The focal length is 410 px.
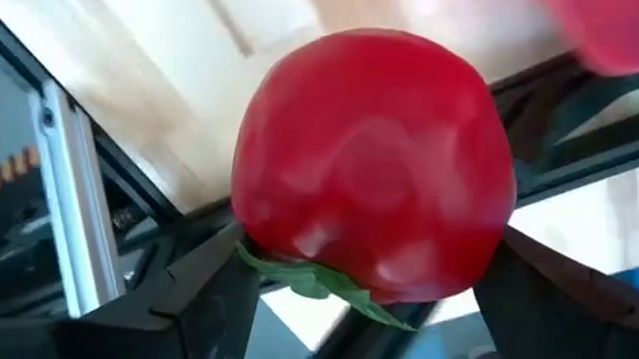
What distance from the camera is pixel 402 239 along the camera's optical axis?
83 mm

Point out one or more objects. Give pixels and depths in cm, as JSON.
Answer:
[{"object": "red tomato-like fruit", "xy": [373, 163], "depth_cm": 8.1}]

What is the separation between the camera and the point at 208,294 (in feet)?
0.230

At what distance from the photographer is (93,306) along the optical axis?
21.0 centimetres

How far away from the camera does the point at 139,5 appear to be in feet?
0.665

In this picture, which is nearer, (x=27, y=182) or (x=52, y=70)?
(x=52, y=70)

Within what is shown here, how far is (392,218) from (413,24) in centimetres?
15.0

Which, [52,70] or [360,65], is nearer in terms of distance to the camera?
[360,65]

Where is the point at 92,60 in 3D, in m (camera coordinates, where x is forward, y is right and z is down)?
(0.221, -0.121, -0.064)

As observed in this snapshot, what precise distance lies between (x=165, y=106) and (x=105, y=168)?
58 millimetres

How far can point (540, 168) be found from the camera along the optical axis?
0.231m

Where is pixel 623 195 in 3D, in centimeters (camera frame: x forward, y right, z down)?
(25.7, 19.1, 1.0)

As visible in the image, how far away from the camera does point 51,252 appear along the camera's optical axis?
30.4cm

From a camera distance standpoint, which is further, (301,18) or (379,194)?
(301,18)

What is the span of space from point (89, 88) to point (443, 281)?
223mm

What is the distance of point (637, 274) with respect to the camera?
0.979 ft

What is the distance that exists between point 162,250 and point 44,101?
4.32 inches

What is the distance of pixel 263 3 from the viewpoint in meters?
0.201
